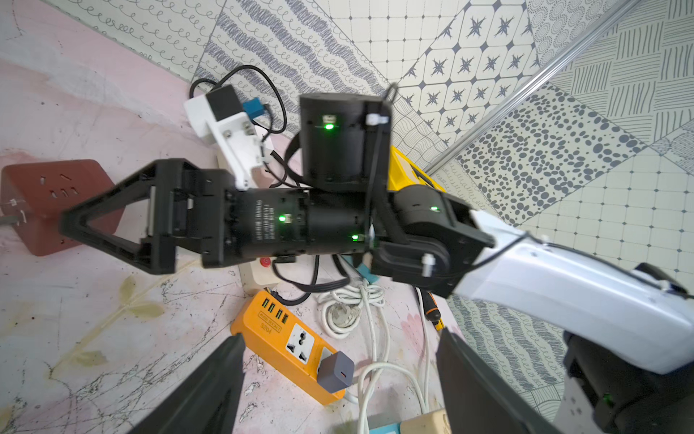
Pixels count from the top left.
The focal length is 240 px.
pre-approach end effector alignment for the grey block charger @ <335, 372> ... left by 7 mm and down by 190 mm
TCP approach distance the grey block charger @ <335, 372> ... 107 mm
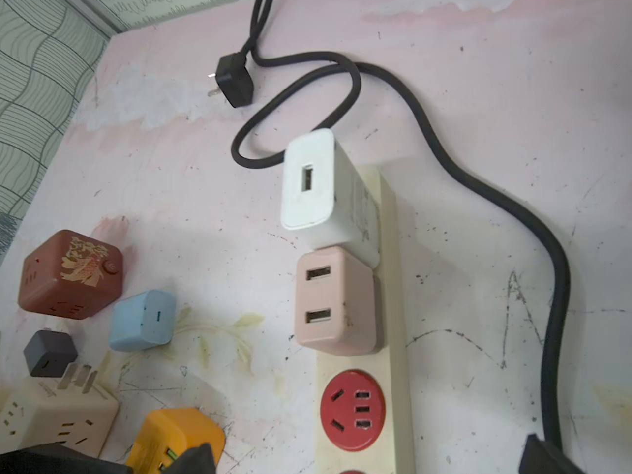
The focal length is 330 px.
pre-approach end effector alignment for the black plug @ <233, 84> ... left by 123 mm and up by 98 mm
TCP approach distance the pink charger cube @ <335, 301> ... 58 mm
